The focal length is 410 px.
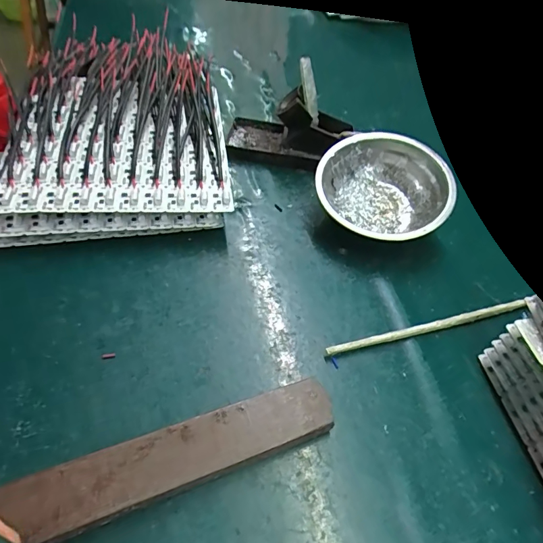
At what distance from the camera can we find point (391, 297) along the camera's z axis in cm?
35.4

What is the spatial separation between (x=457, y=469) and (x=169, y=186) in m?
0.313

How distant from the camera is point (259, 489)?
0.815 ft

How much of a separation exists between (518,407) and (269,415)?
0.175m

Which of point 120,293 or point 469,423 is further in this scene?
point 120,293

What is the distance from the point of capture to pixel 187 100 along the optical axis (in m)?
0.457

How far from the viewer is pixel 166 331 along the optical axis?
1.024ft

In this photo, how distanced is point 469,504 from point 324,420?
0.329 feet

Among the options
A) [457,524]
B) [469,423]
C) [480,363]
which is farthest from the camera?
[480,363]

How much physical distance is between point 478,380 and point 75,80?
496mm

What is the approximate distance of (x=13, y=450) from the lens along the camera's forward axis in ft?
0.814

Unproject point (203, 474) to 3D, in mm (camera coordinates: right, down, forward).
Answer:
(-39, 116, 236)

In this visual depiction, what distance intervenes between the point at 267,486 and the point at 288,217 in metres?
0.245

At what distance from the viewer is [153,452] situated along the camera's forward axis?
0.791ft

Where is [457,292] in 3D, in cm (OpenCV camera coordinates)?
(16.5, 1.9, 36.8)

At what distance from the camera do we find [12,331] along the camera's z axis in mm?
295

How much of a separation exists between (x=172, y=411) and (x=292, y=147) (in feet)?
1.029

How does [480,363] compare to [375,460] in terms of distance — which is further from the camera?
[480,363]

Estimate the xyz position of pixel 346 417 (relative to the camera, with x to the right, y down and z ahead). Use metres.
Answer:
(0.051, 0.100, 0.282)

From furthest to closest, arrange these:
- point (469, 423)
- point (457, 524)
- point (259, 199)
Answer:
point (259, 199) > point (469, 423) > point (457, 524)

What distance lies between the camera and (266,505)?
24.3 centimetres

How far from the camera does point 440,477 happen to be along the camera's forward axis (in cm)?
26.3

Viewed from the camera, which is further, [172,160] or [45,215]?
[172,160]
